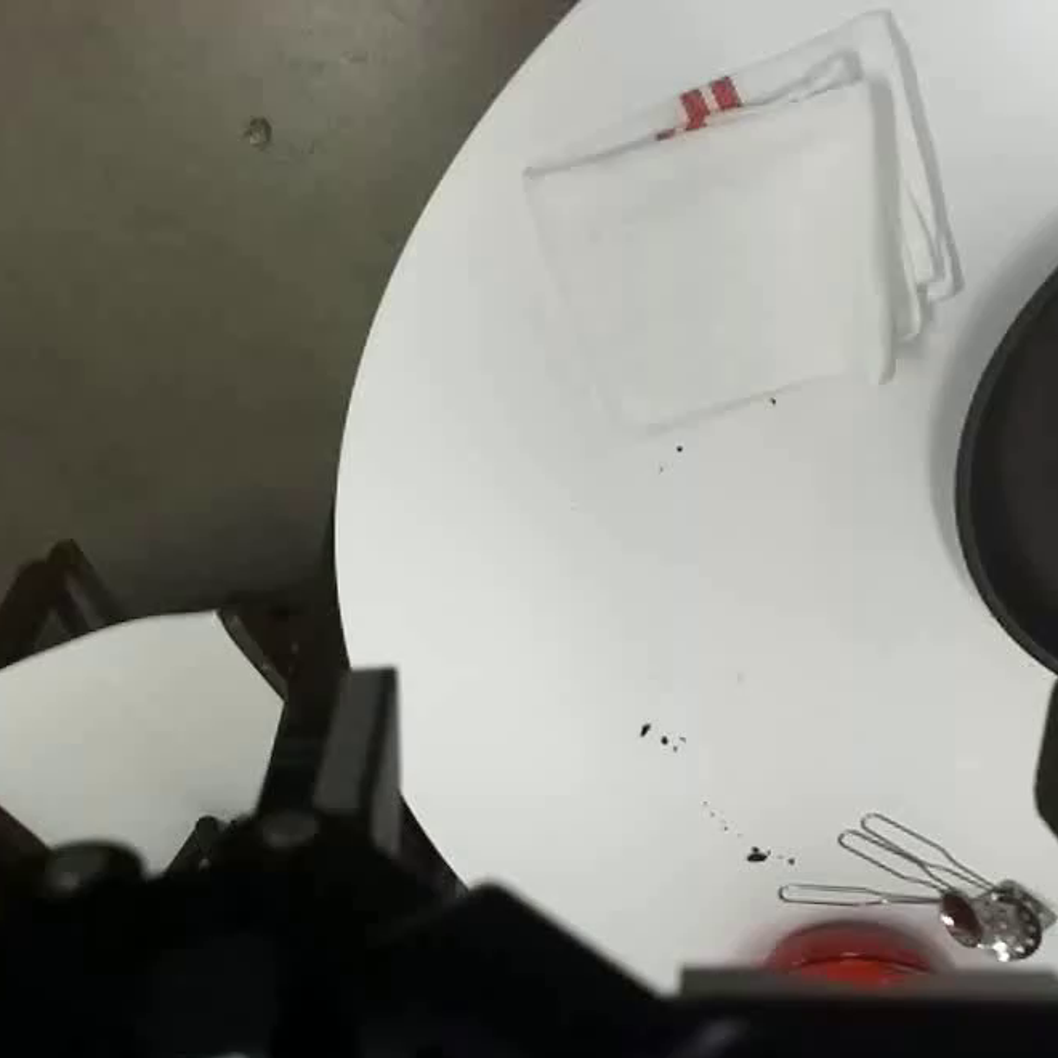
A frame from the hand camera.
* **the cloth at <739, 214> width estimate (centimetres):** 18.5
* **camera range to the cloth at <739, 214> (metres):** 0.568
